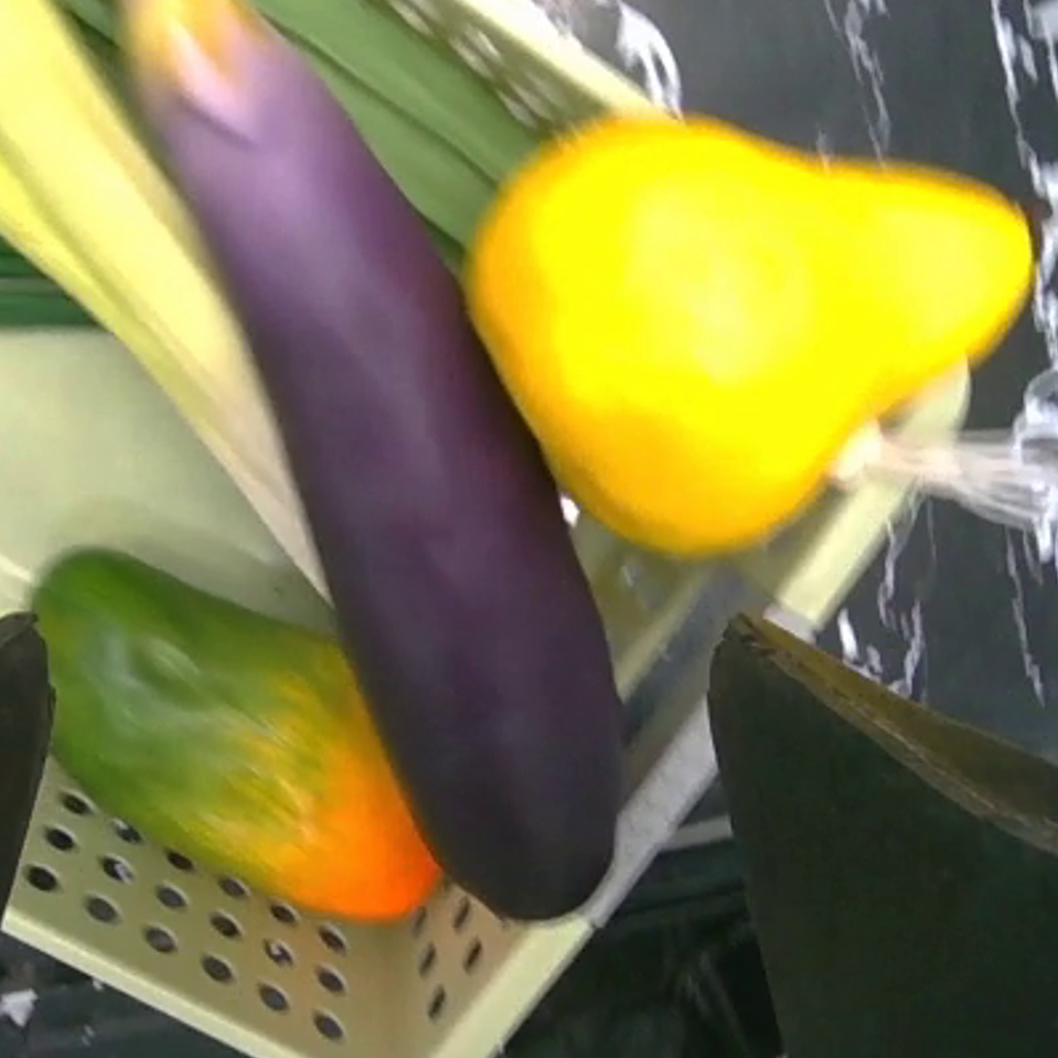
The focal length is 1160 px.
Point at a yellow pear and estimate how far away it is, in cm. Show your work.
Position in the image: (713, 322)
Edge pixels: (540, 440), (866, 163)
Span in pixels = sqrt((866 - 540)**2 + (440 - 163)**2) = 428 px
Real span ~ 6.6 cm
Distance = focal length * real span / span in pixels = 1160 * 6.6 / 428 = 17.9 cm
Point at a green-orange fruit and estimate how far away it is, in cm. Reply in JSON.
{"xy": [235, 735], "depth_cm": 26.4}
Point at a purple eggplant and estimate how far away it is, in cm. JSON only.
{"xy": [408, 455], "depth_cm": 19.7}
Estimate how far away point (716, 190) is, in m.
0.17
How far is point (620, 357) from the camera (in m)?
0.17
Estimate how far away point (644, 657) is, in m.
0.27
